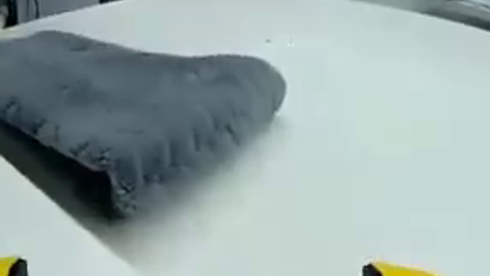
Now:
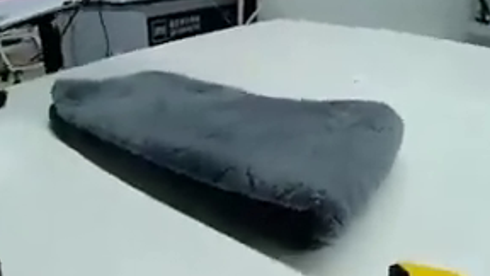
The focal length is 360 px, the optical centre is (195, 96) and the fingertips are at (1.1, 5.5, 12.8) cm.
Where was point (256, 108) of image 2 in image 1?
[122, 64]
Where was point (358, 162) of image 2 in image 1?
[189, 119]
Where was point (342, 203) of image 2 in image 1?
[139, 164]
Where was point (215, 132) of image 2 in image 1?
[66, 89]
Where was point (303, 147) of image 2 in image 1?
[145, 103]
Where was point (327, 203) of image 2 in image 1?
[114, 163]
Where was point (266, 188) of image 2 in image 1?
[67, 143]
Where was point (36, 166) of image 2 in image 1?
out of view
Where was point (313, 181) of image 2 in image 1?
[112, 138]
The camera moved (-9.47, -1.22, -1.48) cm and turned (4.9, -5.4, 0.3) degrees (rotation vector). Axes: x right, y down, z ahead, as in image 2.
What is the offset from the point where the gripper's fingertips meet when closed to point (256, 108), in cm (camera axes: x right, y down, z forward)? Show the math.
Same point in image 1: (122, 64)
Lens distortion: small
Without the rotation = (122, 64) rotated by (-4.9, 5.4, -0.3) degrees = (157, 95)
Shift in x = 157 − 256 = -99 px
Pixels from centre = 157 − 195 = -38 px
Depth = (focal length × move right − pixels from centre × move ahead) ÷ shift = (360 × (-9.47) − (-38) × (-1.48)) ÷ (-99) = (-3409.2 − 56.24) ÷ (-99) = -3465.44 ÷ (-99) = 35.0 cm
Right of the camera = (x − centre x) × depth ÷ focal length = (256 − 195) × 35.0 ÷ 360 = 5.9 cm
Down from the camera = (y − centre y) × depth ÷ focal length = (108 − 96) × 35.0 ÷ 360 = 1.2 cm
Offset = (right, down, depth) − fingertips = (5.9, 1.2, 35.0) − (1.1, 5.5, 12.8) = (4.8, -4.3, 22.2) cm
If I closed now, would that point be between the fingertips? no
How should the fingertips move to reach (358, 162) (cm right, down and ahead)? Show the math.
Same point in image 1: (189, 119)
Lens distortion: too large to triangulate
Depth by eye ≈ 22.4 cm
Right of the camera ≈ 11.1 cm
Down from the camera ≈ 4.5 cm
Offset = (right, down, depth) − fingertips = (11.1, 4.5, 22.4) − (1.1, 5.5, 12.8) = (10.0, -1.0, 9.6) cm
If I closed now, would that point be between the fingertips? no
